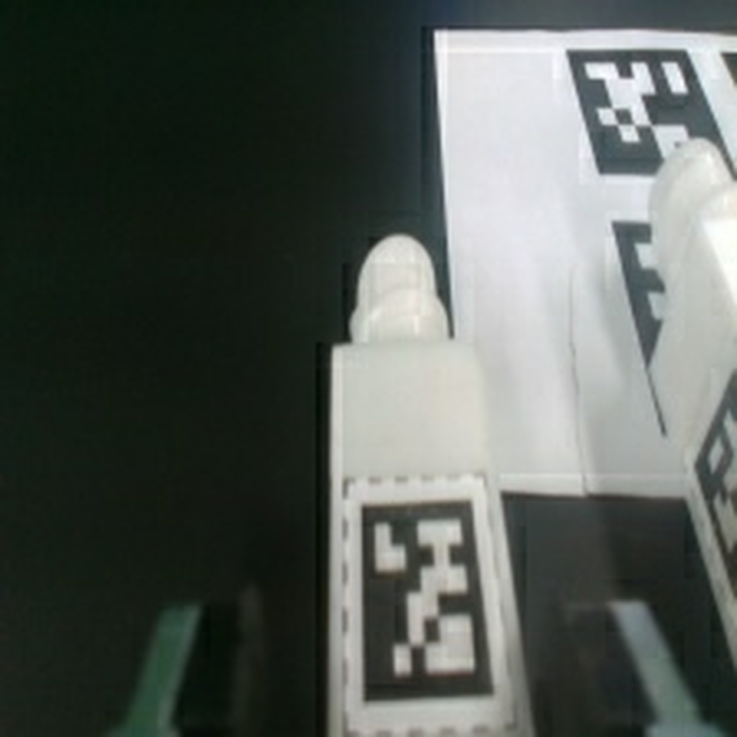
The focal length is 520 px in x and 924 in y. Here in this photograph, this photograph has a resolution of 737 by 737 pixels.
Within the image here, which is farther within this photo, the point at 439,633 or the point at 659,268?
the point at 659,268

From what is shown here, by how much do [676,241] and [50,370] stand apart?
0.559 ft

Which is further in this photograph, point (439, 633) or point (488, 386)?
point (488, 386)

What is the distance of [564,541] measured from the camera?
12.1 centimetres

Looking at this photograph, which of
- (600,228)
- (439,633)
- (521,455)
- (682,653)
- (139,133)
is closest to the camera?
(439,633)

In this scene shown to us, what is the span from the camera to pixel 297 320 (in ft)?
0.496

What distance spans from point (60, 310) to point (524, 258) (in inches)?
5.48

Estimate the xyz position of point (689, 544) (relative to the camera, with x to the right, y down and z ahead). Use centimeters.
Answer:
(7.3, 2.4, 12.0)

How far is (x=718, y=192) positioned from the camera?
13.0 centimetres

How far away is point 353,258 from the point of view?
0.162m

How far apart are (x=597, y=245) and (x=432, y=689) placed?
117mm

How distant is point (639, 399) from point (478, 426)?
6.7 cm

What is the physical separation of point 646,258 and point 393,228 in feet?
0.255

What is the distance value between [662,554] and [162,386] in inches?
5.02

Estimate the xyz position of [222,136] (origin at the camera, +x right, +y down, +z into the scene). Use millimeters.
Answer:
(-55, -46, 187)

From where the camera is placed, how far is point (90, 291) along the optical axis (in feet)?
0.515

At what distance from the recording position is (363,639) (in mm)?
78

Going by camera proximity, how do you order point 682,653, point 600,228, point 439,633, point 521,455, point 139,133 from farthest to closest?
point 139,133 → point 600,228 → point 521,455 → point 682,653 → point 439,633

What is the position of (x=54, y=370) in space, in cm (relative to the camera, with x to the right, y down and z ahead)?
(-8.9, 0.1, 14.5)

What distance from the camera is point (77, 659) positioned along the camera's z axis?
4.41 inches

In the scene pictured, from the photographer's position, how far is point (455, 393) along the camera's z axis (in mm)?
98

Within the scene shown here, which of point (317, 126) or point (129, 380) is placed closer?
point (129, 380)

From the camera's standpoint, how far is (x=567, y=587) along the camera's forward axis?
0.117 meters
